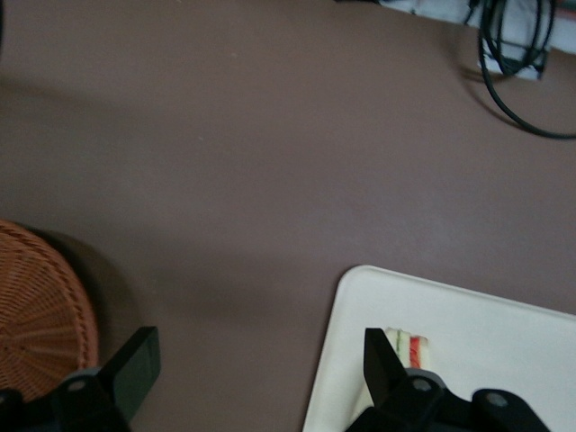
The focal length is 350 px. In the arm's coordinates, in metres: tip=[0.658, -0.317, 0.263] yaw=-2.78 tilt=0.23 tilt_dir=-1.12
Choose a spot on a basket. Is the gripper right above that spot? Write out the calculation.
Basket: pixel (49, 335)
Spot straight below the gripper: (284, 277)
Error right in the picture: about -0.277 m
Error up in the picture: about -0.062 m
Picture right, in the arm's axes = (cos(yaw), sin(yaw)) = (cos(-2.78), sin(-2.78)) = (-0.935, -0.354)
Picture up, in the arm's axes = (-sin(yaw), cos(yaw)) = (0.354, -0.935)
Move = error right * picture right + error up * picture up = -0.277 * (-0.935, -0.354) + (-0.062) * (0.354, -0.935) = (0.237, 0.156) m
Target = tip + move = (0.658, -0.317) + (0.237, 0.156) = (0.895, -0.161) m
Distance to move = sqrt(0.237^2 + 0.156^2) = 0.284 m
Lined up (within 0.02 m)? 0.284 >= 0.02, so no
